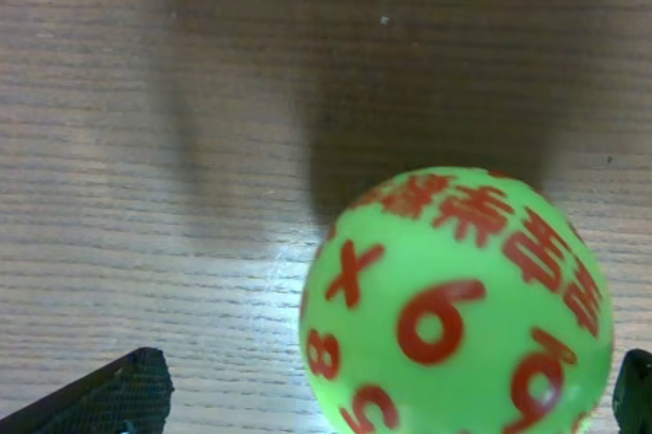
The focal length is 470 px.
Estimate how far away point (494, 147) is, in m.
0.130
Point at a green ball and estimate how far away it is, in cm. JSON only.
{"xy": [456, 314], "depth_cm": 7.7}
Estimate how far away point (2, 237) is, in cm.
13.3
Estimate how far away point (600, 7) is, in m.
0.120
